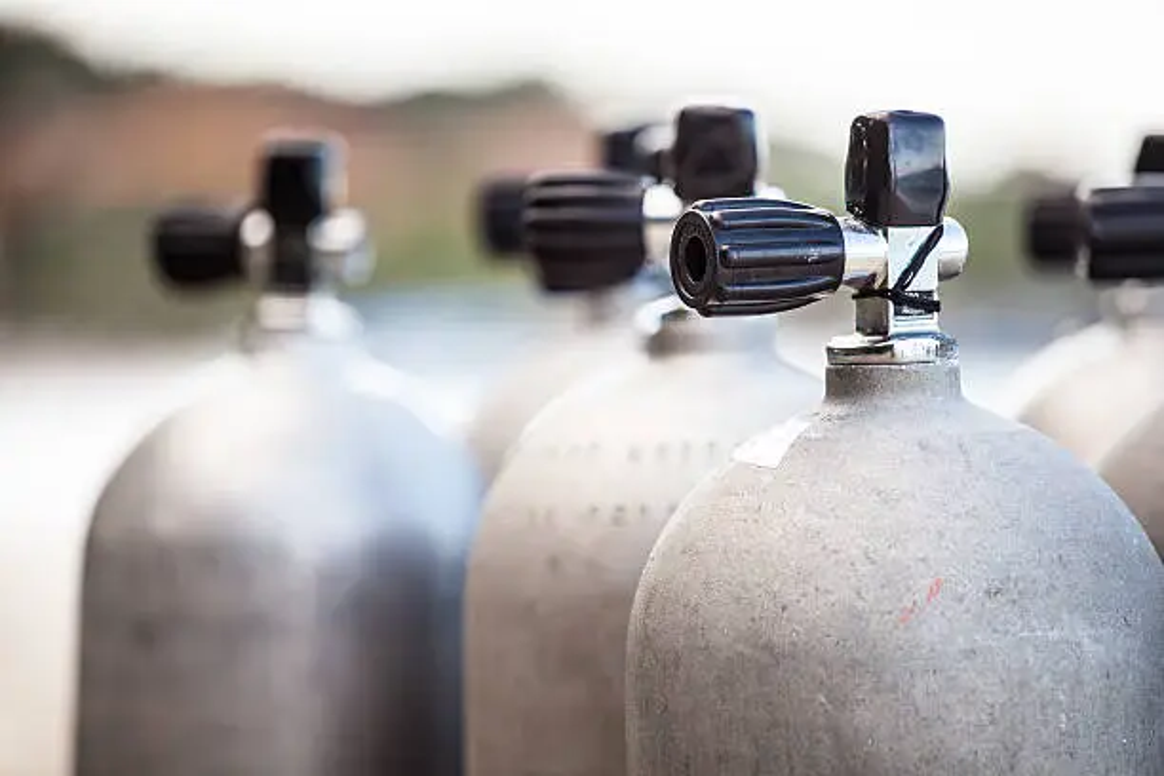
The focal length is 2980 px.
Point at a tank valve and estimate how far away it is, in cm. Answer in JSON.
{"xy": [837, 248], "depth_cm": 98.2}
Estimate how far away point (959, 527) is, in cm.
94.6
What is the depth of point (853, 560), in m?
0.94
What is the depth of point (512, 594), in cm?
118.5
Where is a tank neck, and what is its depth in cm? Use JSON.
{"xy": [892, 383], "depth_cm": 100.1}
